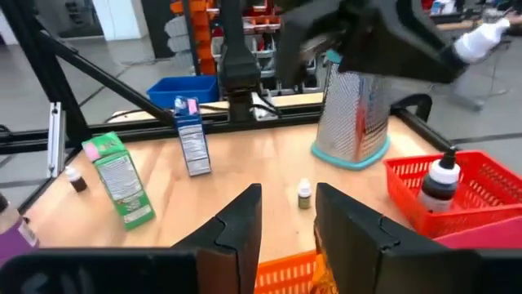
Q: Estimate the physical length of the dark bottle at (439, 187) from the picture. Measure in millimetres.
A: I'd say 80 millimetres.
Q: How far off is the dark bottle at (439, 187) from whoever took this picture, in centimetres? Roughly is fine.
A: That's 30 centimetres.
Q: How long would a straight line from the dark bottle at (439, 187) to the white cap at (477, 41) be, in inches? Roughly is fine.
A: I get 7 inches.
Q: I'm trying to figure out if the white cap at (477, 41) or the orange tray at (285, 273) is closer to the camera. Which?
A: I'd say the white cap.
